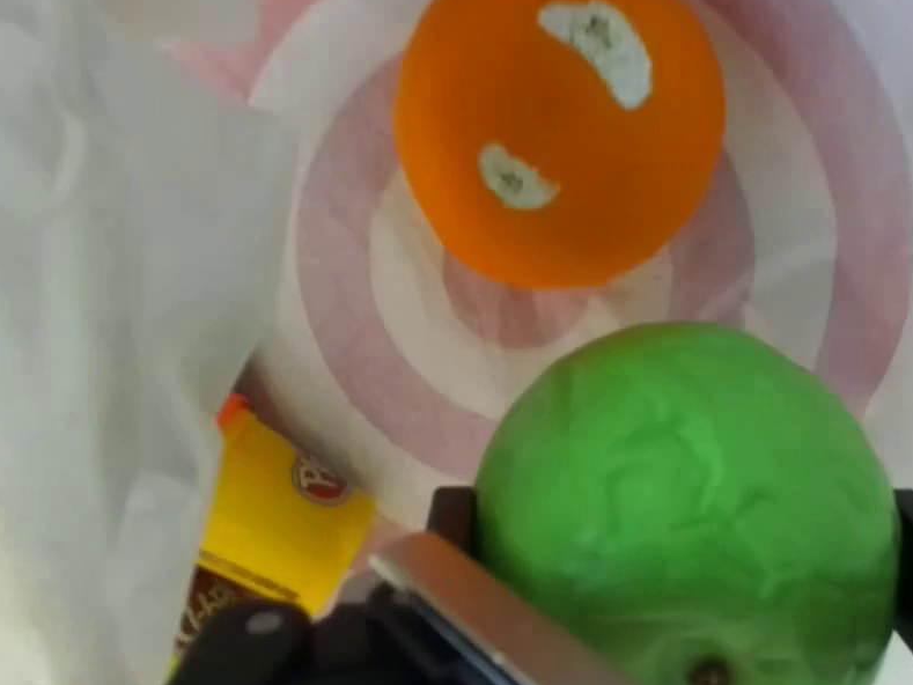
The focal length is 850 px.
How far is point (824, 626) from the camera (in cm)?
12.8
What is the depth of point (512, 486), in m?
0.14
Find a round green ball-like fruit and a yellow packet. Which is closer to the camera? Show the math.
Round green ball-like fruit: pixel (686, 496), depth ≈ 12.7 cm
Yellow packet: pixel (281, 508), depth ≈ 23.7 cm
Comparison: 12.7 < 23.7
Answer: round green ball-like fruit
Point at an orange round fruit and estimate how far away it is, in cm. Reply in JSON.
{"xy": [572, 137], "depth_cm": 17.6}
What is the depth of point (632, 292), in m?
0.23
